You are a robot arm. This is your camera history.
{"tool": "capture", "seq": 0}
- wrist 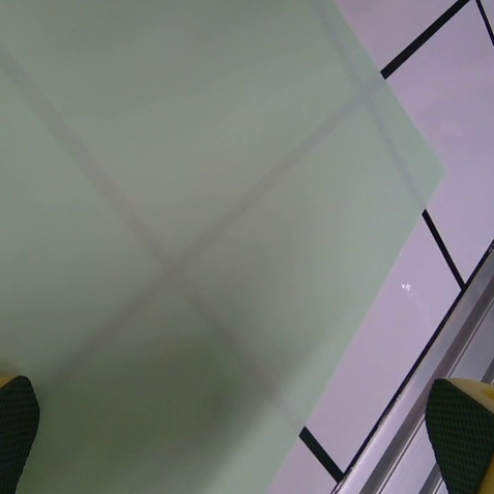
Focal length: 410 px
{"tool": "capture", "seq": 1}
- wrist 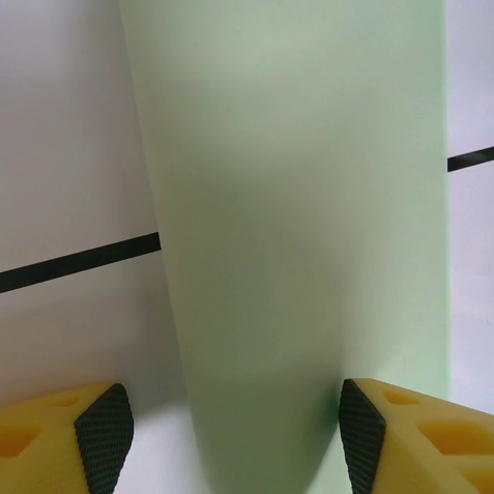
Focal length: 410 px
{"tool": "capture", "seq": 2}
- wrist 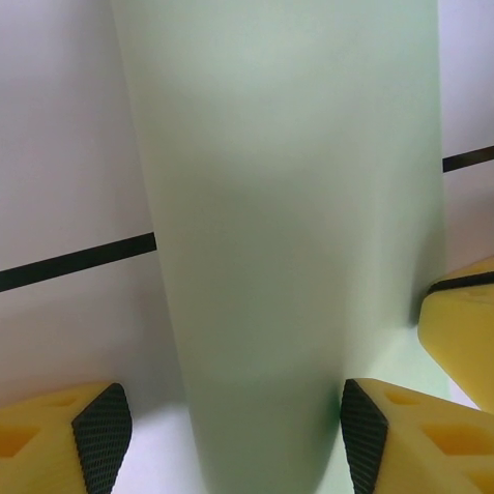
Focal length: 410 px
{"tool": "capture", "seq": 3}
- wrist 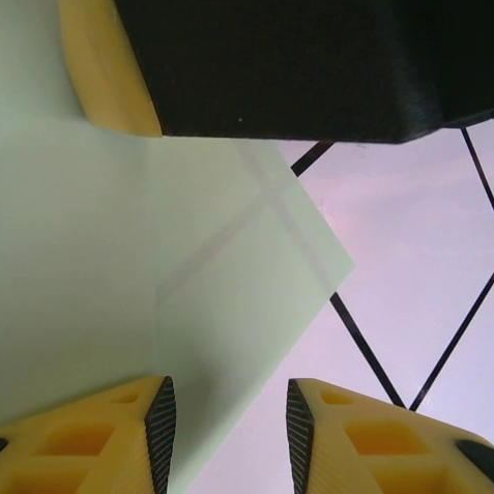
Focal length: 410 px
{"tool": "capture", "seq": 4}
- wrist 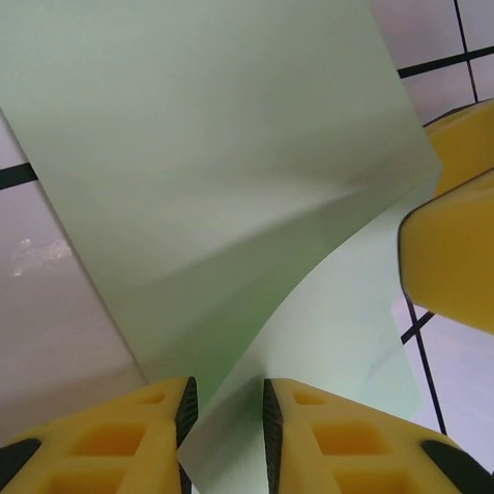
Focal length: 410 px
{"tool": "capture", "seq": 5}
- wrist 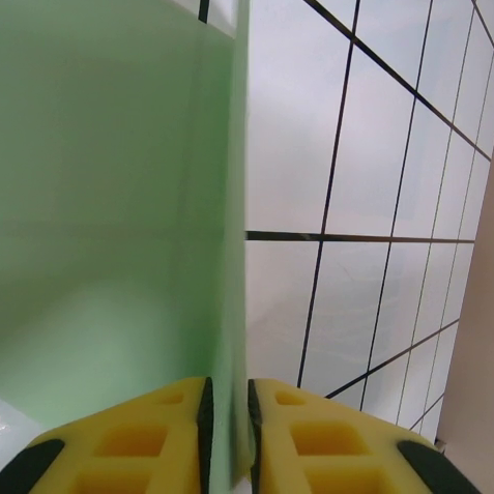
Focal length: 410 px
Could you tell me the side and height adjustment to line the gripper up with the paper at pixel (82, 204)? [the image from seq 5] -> Adjust 40 mm to the left and 33 mm up.
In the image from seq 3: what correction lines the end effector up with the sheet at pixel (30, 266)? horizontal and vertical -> Slide 42 mm to the left and 31 mm up.
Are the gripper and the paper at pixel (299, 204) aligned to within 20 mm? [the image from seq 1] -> No
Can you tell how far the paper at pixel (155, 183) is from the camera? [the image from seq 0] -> Roughly 113 mm.
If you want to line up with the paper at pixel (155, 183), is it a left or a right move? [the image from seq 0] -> left
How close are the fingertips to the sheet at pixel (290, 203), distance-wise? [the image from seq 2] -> Looks like 46 mm.
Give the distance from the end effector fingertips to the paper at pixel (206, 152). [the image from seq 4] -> roughly 64 mm
